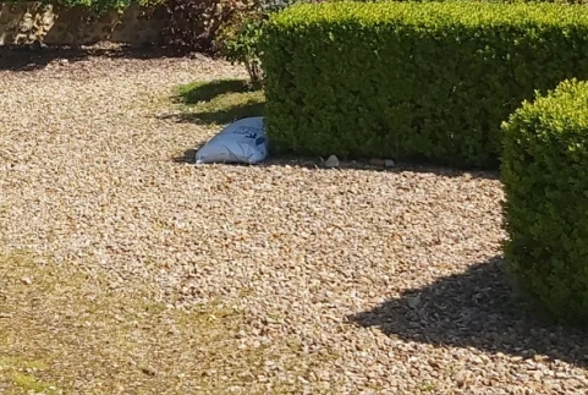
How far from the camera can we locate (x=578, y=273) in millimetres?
4935

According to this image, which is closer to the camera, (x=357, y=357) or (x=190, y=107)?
(x=357, y=357)

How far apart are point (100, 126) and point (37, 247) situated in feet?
9.06

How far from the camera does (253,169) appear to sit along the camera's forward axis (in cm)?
762

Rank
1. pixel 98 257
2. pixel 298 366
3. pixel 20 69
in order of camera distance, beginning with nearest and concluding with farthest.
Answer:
1. pixel 298 366
2. pixel 98 257
3. pixel 20 69

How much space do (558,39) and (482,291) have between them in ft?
7.21

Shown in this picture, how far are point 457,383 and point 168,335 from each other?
3.84ft

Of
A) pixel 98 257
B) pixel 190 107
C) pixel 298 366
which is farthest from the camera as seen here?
pixel 190 107

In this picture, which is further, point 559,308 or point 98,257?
point 98,257

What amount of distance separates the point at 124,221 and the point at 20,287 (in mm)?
1083

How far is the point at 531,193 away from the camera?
4981 mm

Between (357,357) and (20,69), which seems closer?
(357,357)

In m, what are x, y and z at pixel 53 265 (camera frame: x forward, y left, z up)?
(6.00, 1.11, -0.32)

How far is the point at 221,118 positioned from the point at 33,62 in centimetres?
312

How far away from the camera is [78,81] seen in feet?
35.5

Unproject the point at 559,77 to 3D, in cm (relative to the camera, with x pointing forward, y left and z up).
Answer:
(725, -143, 66)

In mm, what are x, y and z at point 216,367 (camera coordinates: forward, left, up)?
(4819, 283, -617)

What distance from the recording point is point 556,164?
4866mm

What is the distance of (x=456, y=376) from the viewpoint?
4.67 m

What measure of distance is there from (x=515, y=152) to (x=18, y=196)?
3.22m

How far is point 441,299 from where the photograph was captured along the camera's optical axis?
18.0 feet

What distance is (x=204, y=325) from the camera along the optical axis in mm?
5239

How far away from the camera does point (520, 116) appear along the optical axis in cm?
500
